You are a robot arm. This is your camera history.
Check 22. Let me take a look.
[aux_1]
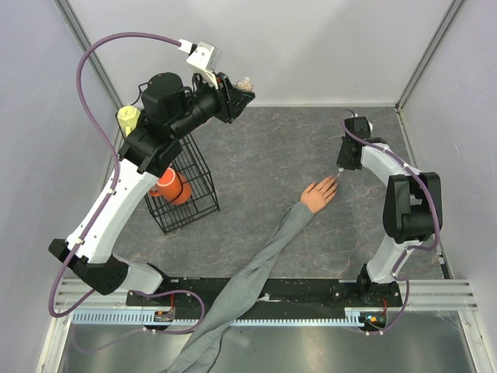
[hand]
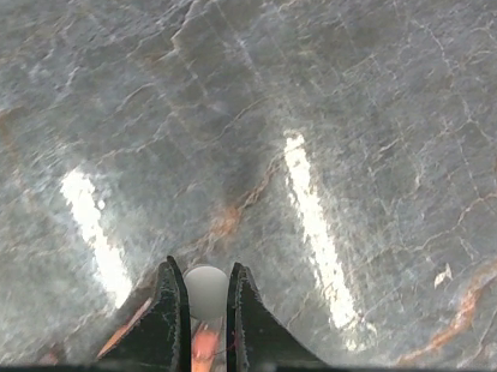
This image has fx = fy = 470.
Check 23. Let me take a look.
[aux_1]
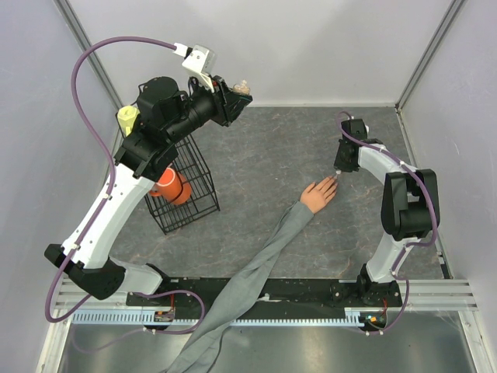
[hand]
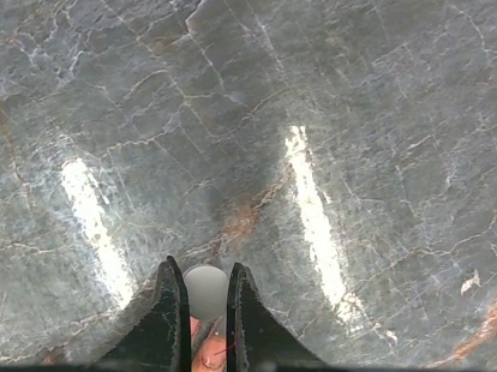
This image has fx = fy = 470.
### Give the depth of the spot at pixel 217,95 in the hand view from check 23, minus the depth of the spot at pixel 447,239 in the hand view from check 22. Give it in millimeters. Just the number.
-30

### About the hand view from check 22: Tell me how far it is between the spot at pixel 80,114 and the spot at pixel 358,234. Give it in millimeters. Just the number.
125

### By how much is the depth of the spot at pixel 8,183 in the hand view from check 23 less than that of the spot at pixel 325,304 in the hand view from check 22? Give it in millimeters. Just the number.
30

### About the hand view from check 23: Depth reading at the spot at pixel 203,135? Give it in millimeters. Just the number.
175

